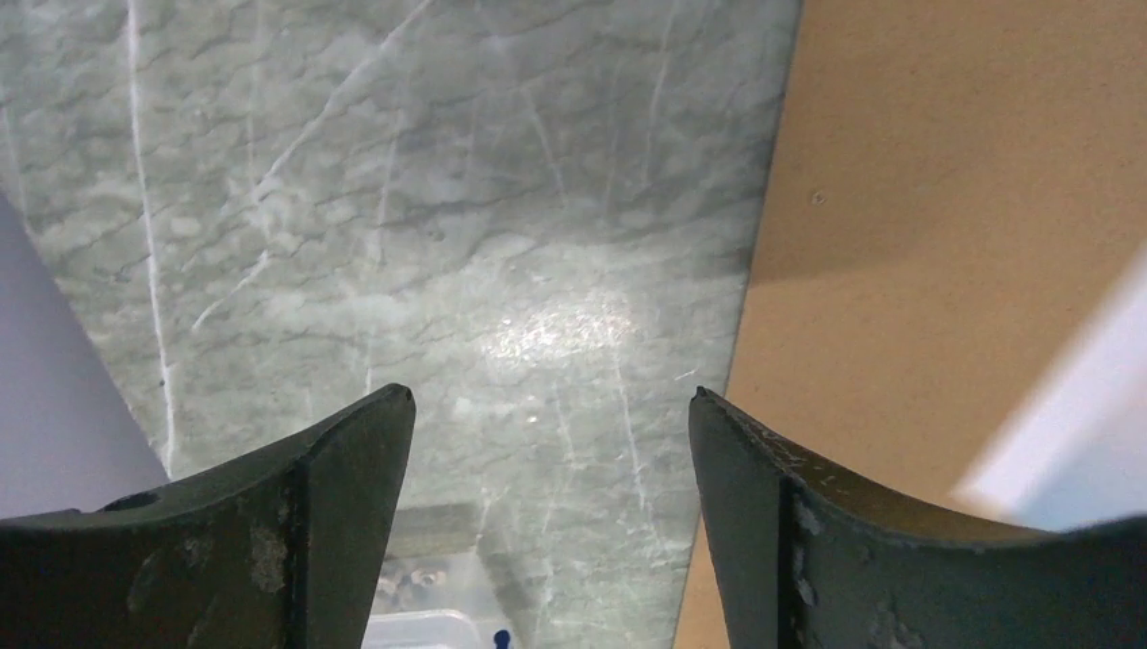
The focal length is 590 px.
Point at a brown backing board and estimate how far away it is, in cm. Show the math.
Location: (954, 229)
Edge pixels: (767, 197), (1121, 268)
Apparent span = √((1121 - 767)² + (268 - 197)²) = 361 px
Actual span ≈ 10.5 cm
Depth = focal length × actual span / apparent span = 590 × 10.5 / 361 = 17.2 cm
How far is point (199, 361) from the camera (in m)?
0.209
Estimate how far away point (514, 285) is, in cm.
18.5
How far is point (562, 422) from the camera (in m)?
0.209
